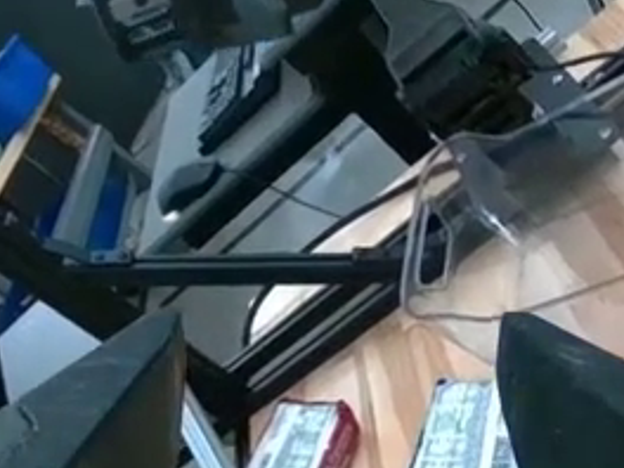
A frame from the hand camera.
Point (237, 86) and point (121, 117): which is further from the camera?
I think point (121, 117).
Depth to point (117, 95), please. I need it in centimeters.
Maybe 380.5 centimeters.
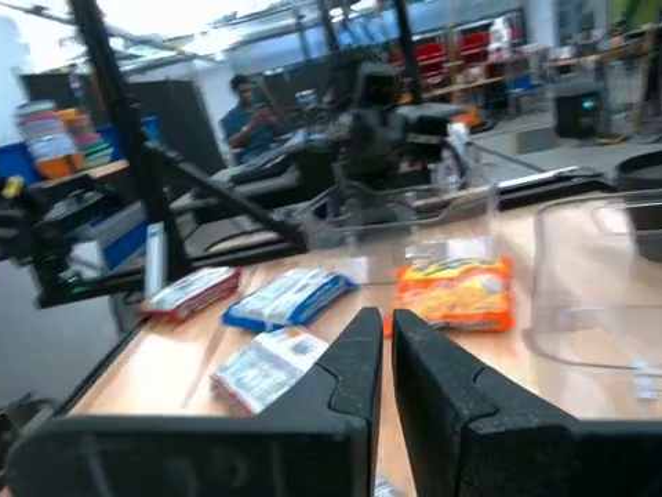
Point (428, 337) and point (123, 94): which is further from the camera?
I think point (123, 94).
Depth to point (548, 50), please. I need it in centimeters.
Maybe 449.4 centimeters.
